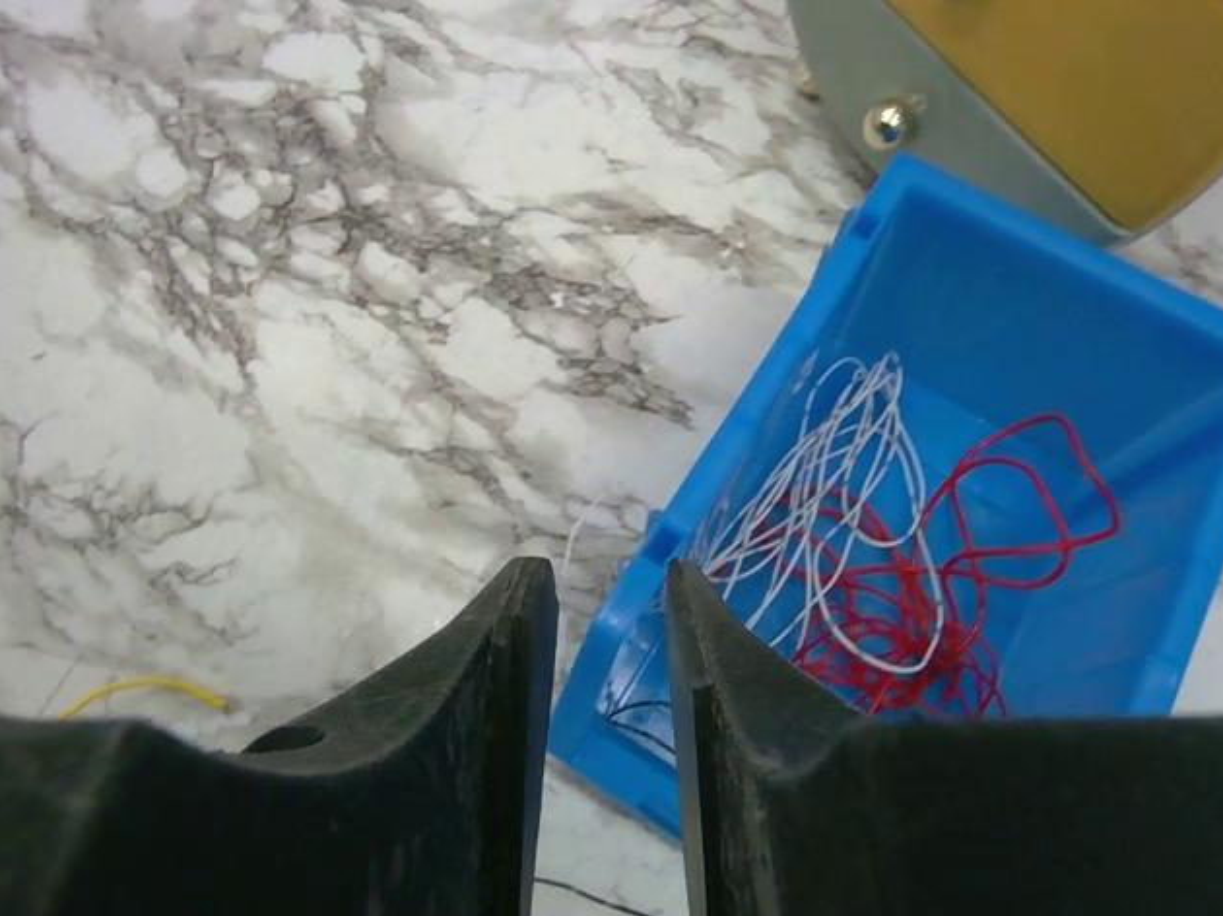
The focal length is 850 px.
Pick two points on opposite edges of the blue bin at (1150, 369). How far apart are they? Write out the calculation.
Physical size ≈ 15.1 cm
Edge pixels: (702, 452), (1179, 687)
Apparent size = √((1179 − 702)² + (687 − 452)²) = 532 px
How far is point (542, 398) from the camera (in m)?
0.387
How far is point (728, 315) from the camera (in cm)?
40.5
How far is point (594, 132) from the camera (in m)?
0.443
